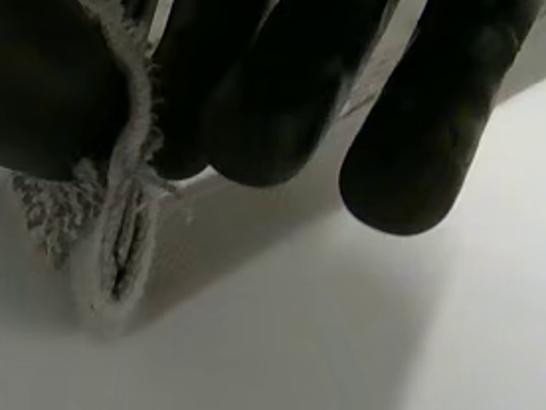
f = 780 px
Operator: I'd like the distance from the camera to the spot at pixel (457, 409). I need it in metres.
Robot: 0.227 metres
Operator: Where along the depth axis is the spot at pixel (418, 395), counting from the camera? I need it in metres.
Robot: 0.226 metres
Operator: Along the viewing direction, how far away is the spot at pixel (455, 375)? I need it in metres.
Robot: 0.236 metres
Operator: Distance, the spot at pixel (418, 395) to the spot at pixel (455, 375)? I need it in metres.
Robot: 0.016 metres
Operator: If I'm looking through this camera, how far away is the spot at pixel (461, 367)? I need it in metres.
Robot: 0.239 metres
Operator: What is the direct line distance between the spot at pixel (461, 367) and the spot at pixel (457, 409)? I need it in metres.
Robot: 0.016 metres
